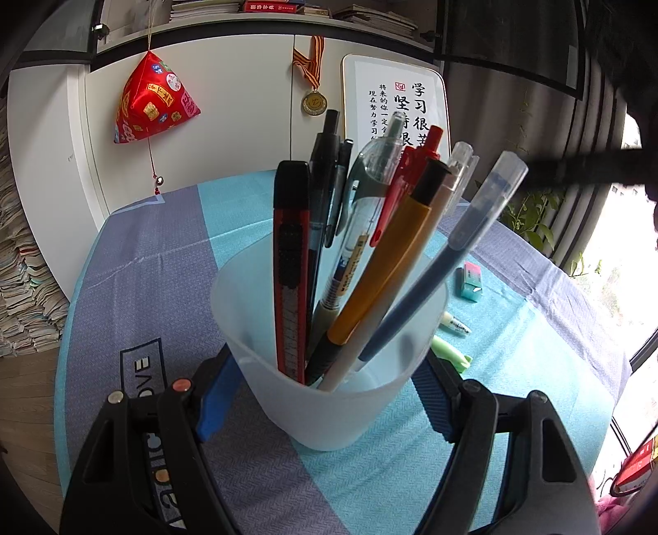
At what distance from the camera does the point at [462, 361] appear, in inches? 5.8 inches
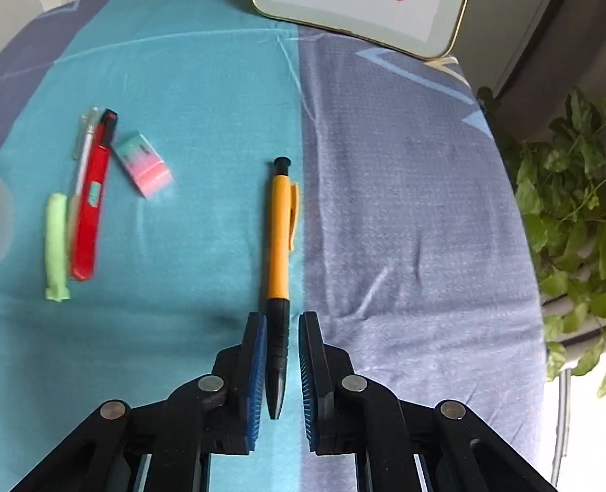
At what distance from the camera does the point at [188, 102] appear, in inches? 7.8 inches
